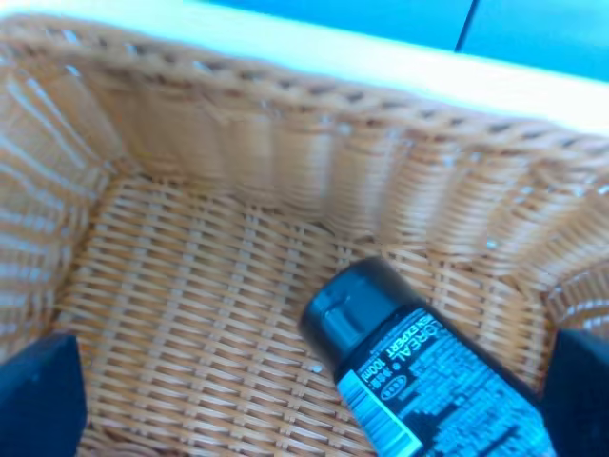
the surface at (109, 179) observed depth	282 millimeters.
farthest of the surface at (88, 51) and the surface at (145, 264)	The surface at (145, 264).
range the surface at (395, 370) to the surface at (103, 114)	158 millimeters.
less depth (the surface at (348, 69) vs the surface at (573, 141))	The surface at (573, 141).
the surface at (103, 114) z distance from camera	243 millimeters.
